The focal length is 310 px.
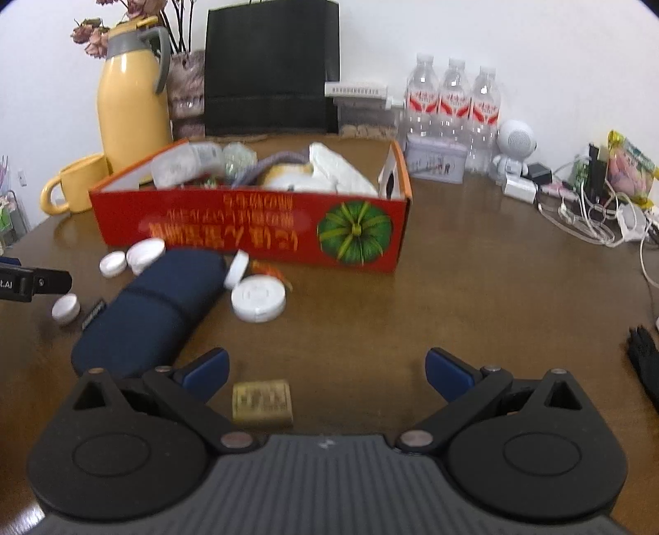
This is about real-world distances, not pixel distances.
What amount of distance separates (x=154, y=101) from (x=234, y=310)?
1.445ft

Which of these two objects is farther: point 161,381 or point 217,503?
point 161,381

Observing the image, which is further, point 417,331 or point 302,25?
point 302,25

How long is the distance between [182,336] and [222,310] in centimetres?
4.2

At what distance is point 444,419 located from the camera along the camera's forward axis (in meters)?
0.062

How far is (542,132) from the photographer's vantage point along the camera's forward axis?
19.05 inches

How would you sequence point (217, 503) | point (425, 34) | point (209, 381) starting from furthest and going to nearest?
1. point (425, 34)
2. point (209, 381)
3. point (217, 503)

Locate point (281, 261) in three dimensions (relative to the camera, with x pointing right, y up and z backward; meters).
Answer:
(-0.041, 0.012, -0.267)

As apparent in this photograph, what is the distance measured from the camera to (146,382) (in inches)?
2.91

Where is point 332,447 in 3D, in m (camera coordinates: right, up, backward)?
(0.001, -0.034, -0.053)

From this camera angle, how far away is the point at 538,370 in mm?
174

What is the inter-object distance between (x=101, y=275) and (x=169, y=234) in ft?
0.291

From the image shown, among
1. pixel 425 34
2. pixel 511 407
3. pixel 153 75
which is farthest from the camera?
pixel 425 34

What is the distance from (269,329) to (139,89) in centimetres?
47.3

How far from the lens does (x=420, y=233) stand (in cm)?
32.2

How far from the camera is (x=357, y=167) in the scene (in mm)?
423

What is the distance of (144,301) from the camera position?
0.177 m

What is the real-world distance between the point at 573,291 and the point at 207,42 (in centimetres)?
70.3

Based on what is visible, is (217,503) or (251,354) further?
(251,354)

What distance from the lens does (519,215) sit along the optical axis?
0.387 meters

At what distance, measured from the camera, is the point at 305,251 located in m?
0.257

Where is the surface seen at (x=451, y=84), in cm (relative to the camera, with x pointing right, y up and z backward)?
(23.1, 36.0, -46.3)

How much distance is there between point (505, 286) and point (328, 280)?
165mm
